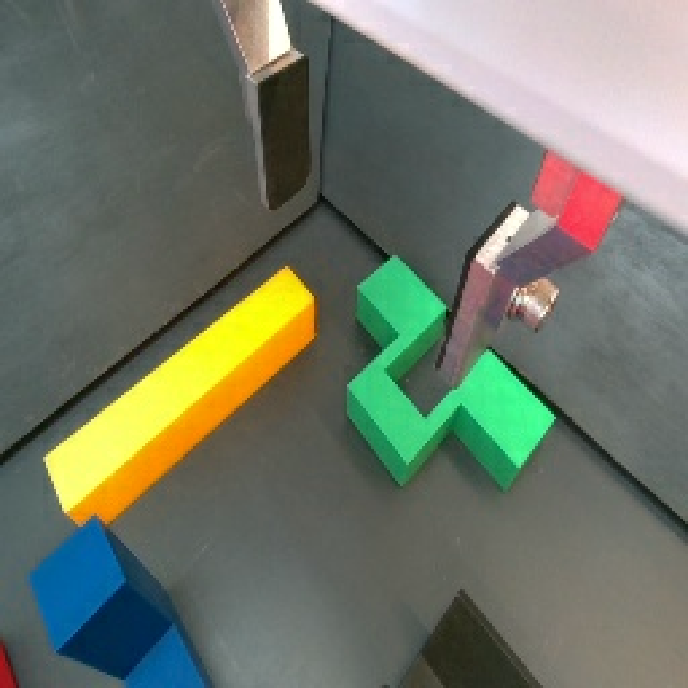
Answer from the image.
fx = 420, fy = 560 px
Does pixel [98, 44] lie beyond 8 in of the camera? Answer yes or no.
Yes

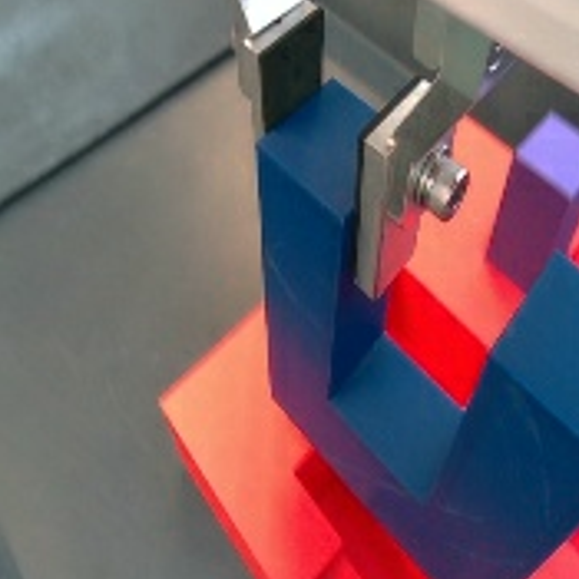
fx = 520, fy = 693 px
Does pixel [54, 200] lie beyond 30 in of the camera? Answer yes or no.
No

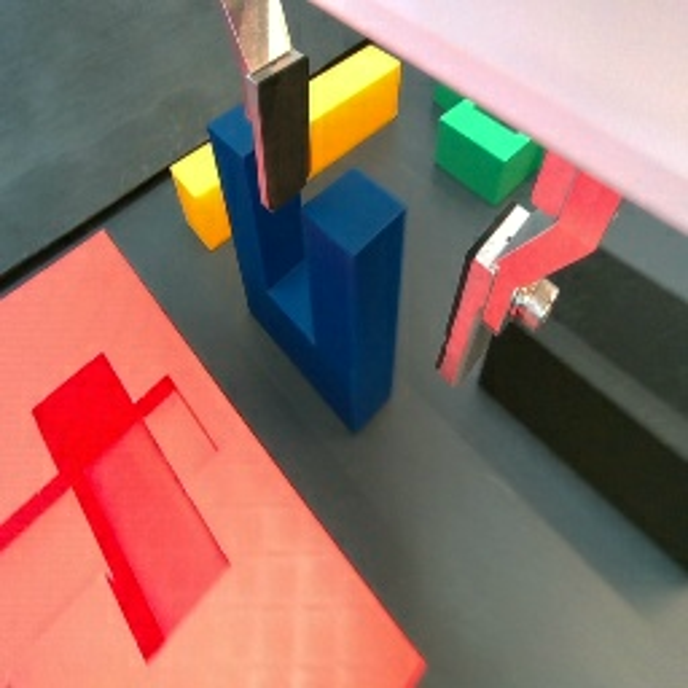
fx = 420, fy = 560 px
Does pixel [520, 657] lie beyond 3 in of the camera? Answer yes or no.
Yes

